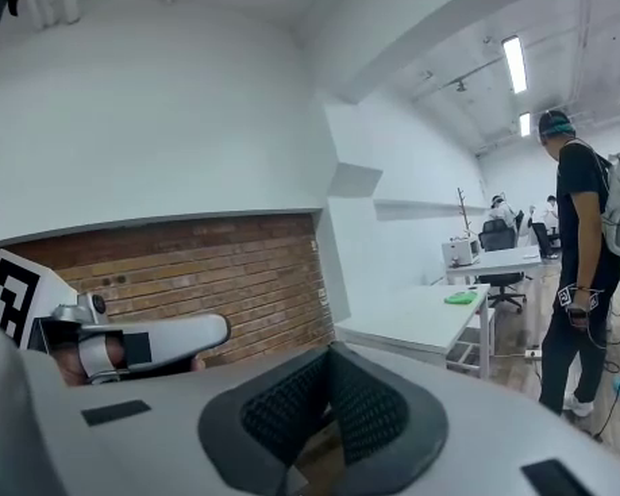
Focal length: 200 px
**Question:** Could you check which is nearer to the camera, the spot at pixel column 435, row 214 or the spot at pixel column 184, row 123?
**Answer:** the spot at pixel column 184, row 123

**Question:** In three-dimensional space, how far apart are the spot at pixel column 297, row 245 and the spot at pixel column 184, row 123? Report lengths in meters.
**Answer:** 0.87 meters

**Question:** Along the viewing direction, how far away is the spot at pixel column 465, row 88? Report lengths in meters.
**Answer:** 1.73 meters

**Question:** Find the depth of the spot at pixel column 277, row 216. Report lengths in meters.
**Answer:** 1.16 meters

